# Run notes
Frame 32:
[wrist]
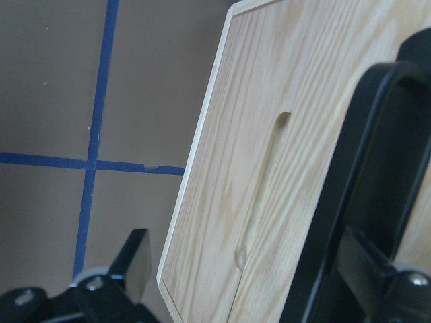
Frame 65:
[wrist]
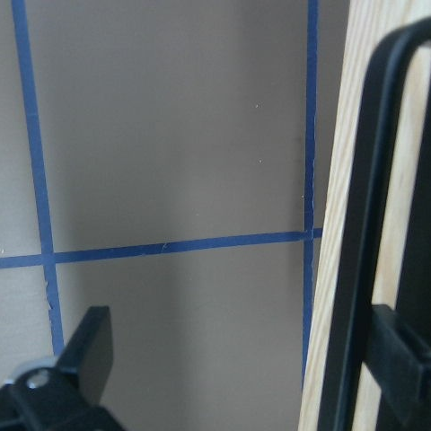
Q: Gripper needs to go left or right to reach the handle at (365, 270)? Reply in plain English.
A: The lateral correction needed for the handle at (365, 270) is to the right.
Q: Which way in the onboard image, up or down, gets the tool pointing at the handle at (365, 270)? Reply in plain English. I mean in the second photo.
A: In my own camera frame, to point at the handle at (365, 270) I have to go up.
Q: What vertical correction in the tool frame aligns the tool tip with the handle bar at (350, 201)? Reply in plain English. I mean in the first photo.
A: Measured in the wrist cam image, the handle bar at (350, 201)'s vertical distance from the end effector's aim line is 1.0 inches up.
